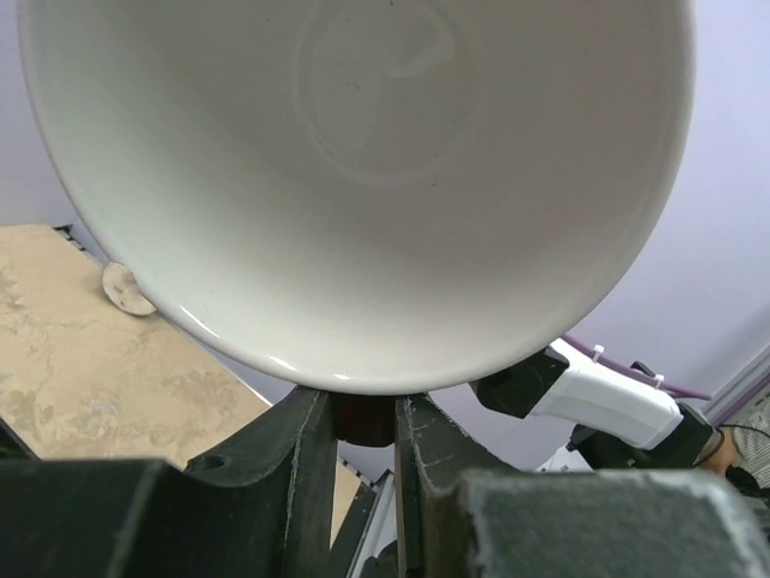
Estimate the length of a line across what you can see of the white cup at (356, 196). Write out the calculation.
Actual size ~ 12.2 cm
Edge pixels: (71, 196), (665, 196)
Apparent size = 665 - 71 = 594 px
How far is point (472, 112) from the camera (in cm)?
13.2
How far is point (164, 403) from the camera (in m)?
0.651
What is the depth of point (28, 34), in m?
0.085
